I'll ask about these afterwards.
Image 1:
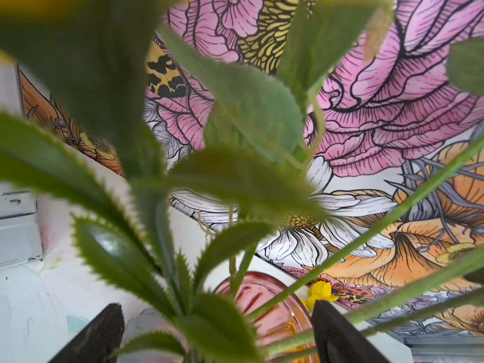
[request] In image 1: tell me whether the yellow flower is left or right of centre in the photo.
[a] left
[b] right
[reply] [b] right
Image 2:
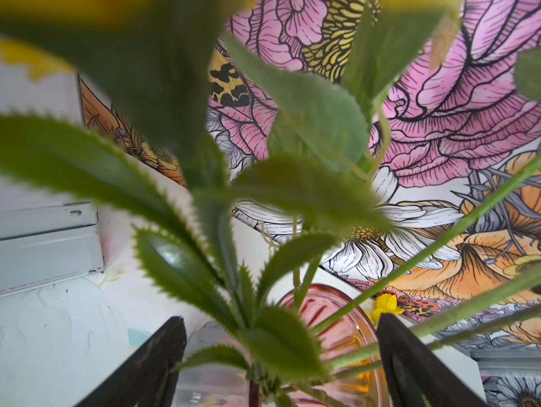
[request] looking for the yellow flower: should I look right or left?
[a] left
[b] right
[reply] [b] right
